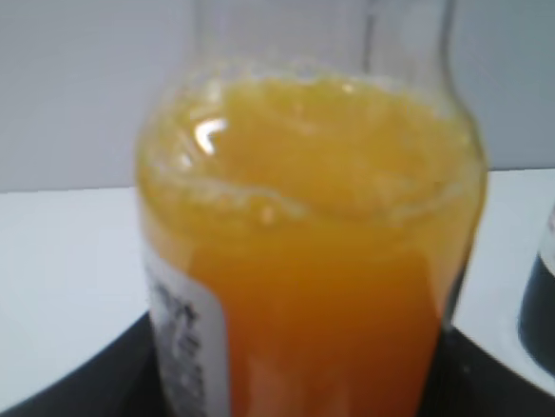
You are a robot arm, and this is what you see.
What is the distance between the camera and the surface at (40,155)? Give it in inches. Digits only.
14.1
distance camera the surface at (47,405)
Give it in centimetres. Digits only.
7.2
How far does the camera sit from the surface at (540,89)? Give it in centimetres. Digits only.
35.1
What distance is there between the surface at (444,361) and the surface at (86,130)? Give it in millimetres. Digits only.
329
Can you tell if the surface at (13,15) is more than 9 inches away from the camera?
yes
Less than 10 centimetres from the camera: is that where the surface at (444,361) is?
yes
